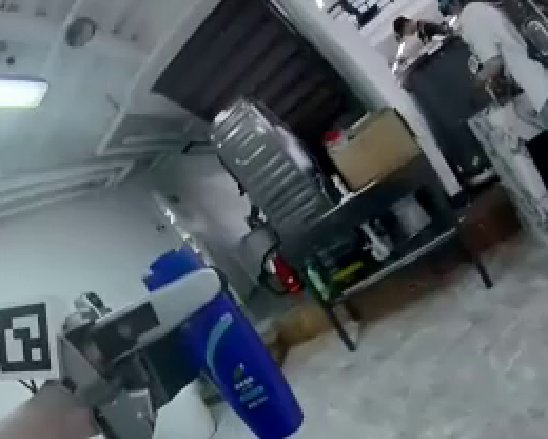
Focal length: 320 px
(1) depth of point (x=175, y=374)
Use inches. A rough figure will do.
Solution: 10 inches
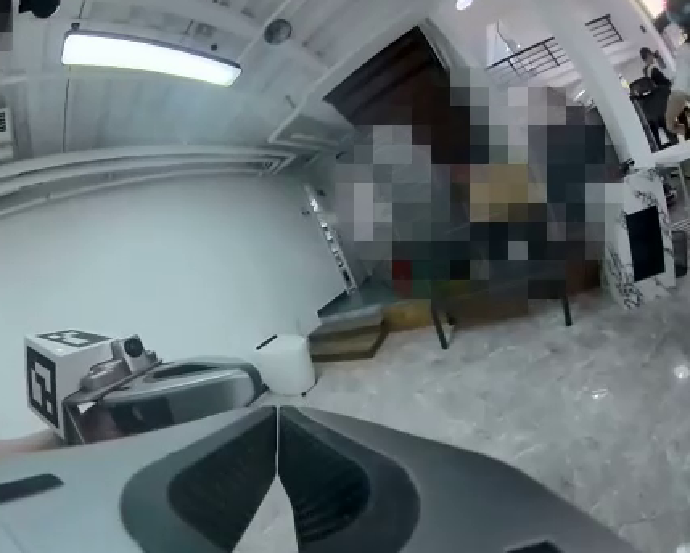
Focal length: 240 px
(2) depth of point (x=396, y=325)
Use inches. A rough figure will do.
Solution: 104 inches
